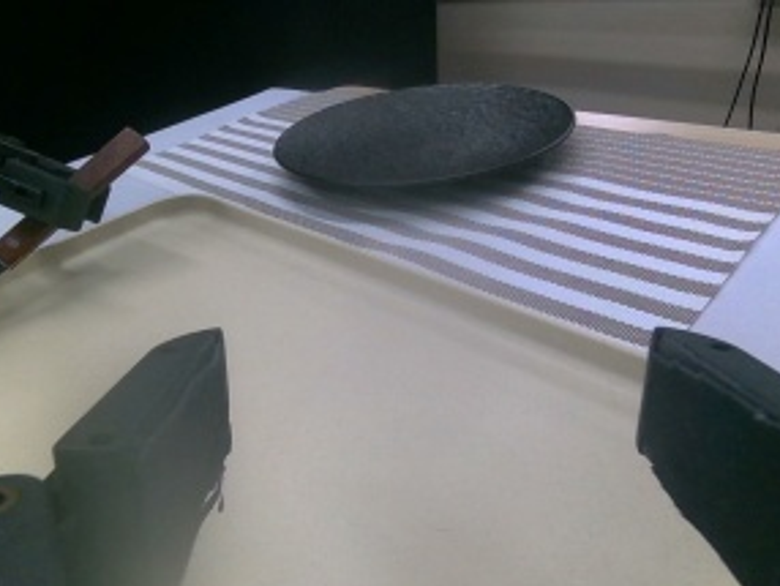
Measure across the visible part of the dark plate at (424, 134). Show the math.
Physical size ≈ 20.2 cm
Opposite edges: (274, 154), (574, 116)
Size in pixels = sqrt((574 - 274)^2 + (154 - 116)^2) = 302 px
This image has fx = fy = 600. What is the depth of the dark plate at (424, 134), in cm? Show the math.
Depth = focal length * physical size / size in pixels = 600 * 20.2 / 302 = 40.1 cm
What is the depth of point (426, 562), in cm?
16.5
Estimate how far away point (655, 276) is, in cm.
26.6
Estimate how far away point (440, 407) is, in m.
0.213
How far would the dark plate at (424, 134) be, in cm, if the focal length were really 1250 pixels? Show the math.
Depth = focal length * physical size / size in pixels = 1250 * 20.2 / 302 = 83.6 cm
